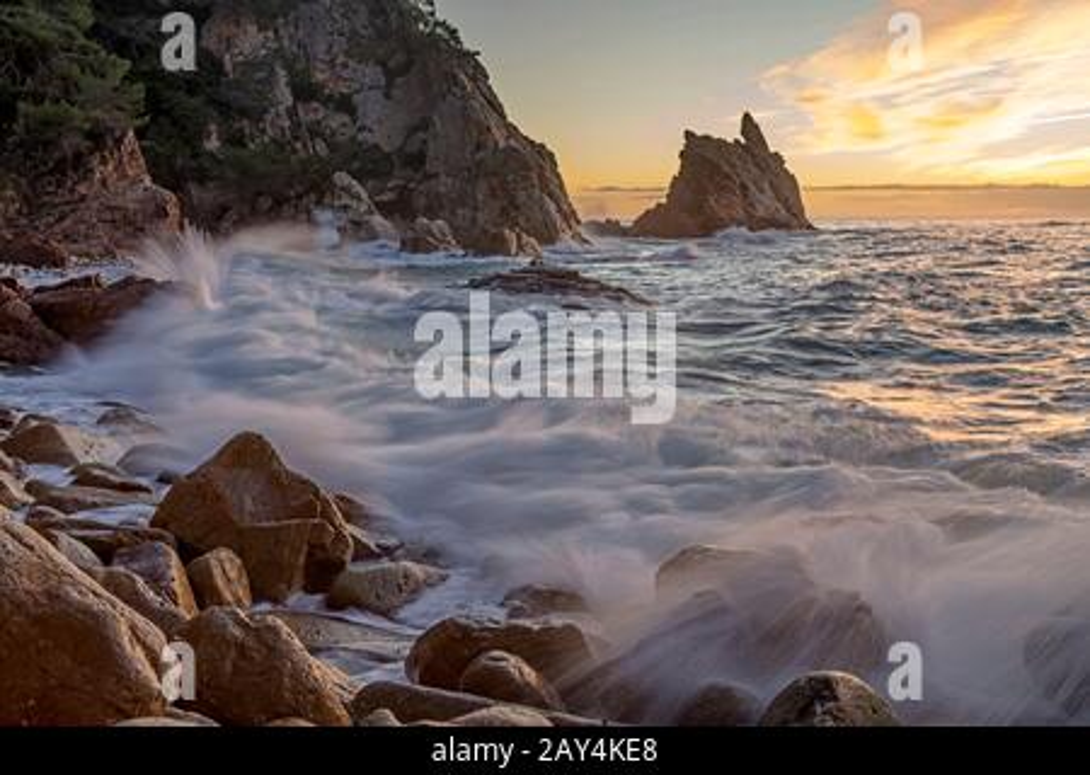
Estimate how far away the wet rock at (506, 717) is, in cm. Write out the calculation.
Endpoints: (447, 721), (552, 723)
True span ≈ 28.6 cm
Span in the image = √((552 - 447)² + (723 - 721)²) = 105 px
Focal length ≈ 1070 px
Distance from the camera = focal length × true span / span in the image = 1070 × 28.6 / 105 = 291.4 cm
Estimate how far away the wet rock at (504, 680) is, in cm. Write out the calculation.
Endpoints: (460, 674), (560, 703)
True span ≈ 37.4 cm
Span in the image = √((560 - 460)² + (703 - 674)²) = 104 px
Distance from the camera = focal length × true span / span in the image = 1070 × 37.4 / 104 = 384.8 cm
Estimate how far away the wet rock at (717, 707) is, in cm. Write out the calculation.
Endpoints: (682, 705), (760, 706)
True span ≈ 29.1 cm
Span in the image = √((760 - 682)² + (706 - 705)²) = 78 px
Distance from the camera = focal length × true span / span in the image = 1070 × 29.1 / 78 = 399.2 cm
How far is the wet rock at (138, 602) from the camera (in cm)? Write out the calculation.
Endpoints: (102, 567), (181, 629)
True span ≈ 37.3 cm
Span in the image = √((181 - 102)² + (629 - 567)²) = 100 px
Distance from the camera = focal length × true span / span in the image = 1070 × 37.3 / 100 = 399.1 cm
